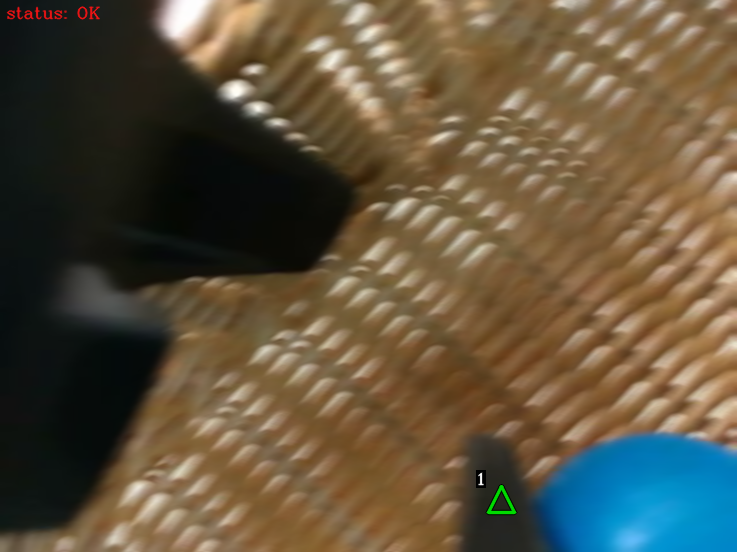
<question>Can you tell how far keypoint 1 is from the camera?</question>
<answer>3.7 inches</answer>
